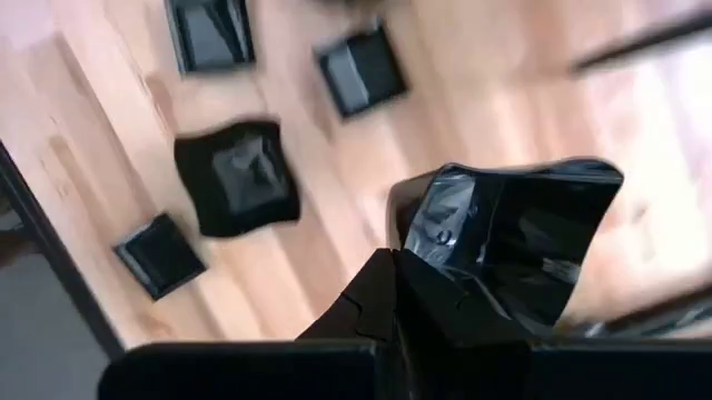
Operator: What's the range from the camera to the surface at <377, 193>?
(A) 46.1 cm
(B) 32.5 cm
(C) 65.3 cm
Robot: B
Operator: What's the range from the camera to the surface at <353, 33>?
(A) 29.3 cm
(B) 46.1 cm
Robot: A
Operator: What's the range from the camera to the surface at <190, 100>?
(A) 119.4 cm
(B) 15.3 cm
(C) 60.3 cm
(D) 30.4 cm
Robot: D
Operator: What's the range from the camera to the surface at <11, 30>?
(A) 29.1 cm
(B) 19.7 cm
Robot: A
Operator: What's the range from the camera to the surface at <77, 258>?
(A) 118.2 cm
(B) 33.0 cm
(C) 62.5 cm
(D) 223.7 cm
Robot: B
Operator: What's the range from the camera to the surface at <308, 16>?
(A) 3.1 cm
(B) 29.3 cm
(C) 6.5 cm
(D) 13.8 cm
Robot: B
